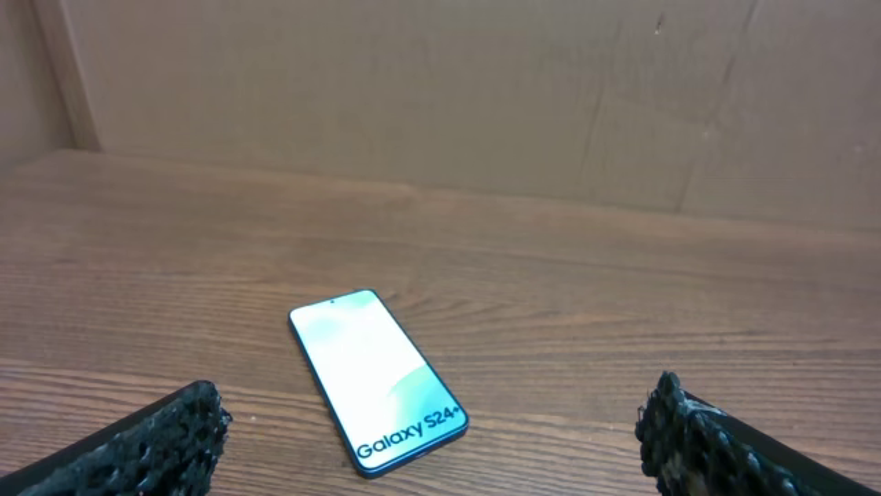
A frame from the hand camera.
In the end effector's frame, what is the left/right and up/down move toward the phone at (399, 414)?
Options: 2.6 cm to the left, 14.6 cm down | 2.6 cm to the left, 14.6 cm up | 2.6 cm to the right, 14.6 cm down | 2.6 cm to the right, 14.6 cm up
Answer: 2.6 cm to the left, 14.6 cm down
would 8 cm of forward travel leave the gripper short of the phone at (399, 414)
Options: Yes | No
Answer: Yes
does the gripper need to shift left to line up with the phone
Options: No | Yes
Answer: Yes
